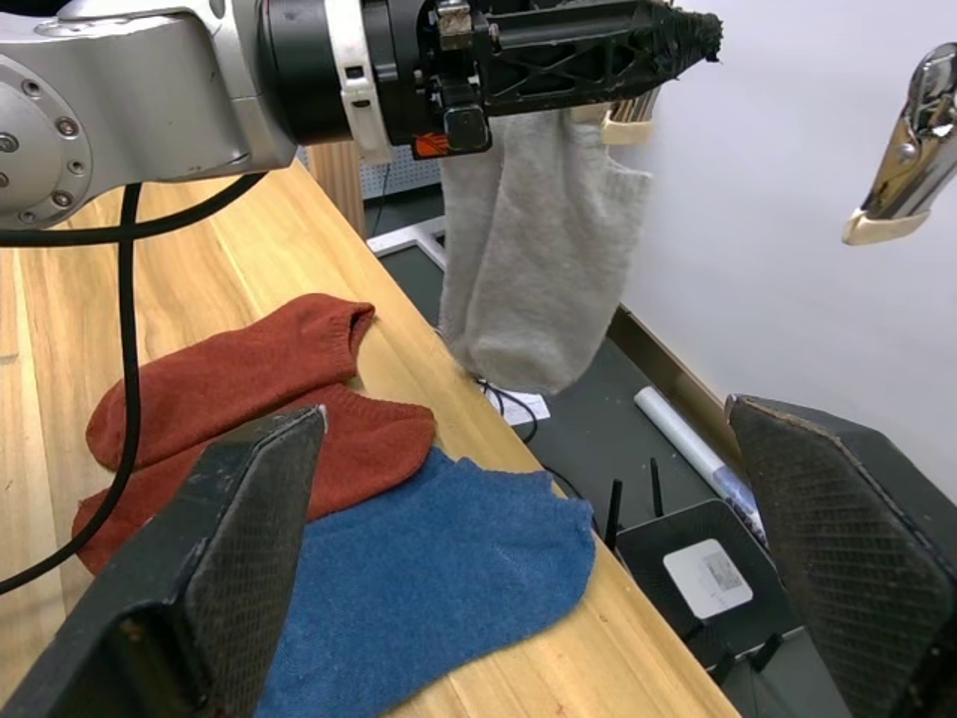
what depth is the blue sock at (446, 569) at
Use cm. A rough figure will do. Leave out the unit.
27

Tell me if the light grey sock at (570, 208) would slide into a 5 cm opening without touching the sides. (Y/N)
N

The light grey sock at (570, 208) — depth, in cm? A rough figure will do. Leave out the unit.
26

